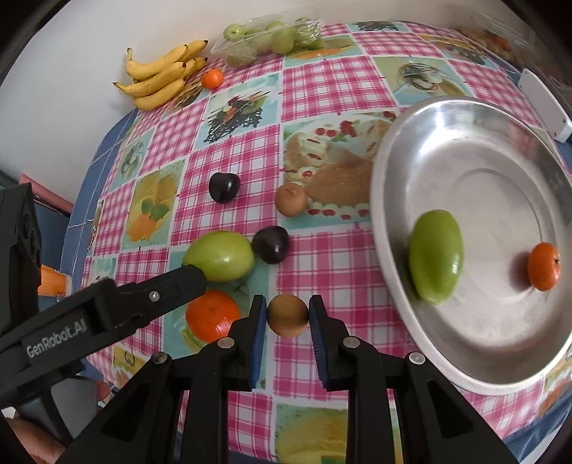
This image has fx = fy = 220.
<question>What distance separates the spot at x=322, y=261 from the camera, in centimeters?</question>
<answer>Looks like 15.5 cm.</answer>
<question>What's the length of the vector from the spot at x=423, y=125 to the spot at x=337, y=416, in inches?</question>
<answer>Best guess: 9.0 in.</answer>
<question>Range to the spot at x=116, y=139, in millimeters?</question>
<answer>The spot at x=116, y=139 sits about 420 mm away.</answer>
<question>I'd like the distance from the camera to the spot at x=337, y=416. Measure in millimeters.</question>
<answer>The depth is 116 mm.</answer>
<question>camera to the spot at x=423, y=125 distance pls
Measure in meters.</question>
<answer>Depth: 0.130 m.</answer>
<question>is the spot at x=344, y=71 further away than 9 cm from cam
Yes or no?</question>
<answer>yes</answer>
